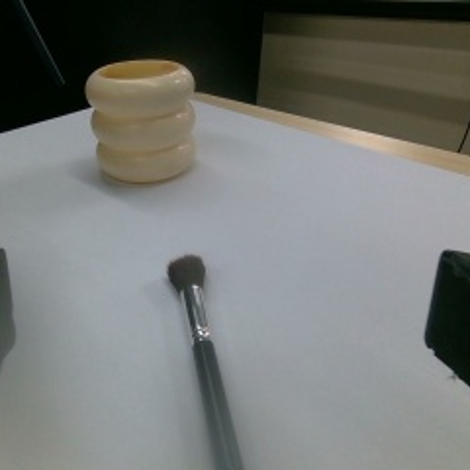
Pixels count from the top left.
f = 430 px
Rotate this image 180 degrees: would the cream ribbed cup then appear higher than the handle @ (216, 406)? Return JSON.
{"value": "no"}
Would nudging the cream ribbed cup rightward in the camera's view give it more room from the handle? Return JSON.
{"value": "no"}
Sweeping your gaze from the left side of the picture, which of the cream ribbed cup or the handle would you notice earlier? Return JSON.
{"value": "the cream ribbed cup"}
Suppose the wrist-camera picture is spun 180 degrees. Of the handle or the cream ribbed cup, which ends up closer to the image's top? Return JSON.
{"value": "the handle"}
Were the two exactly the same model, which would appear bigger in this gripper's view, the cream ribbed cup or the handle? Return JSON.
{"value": "the handle"}
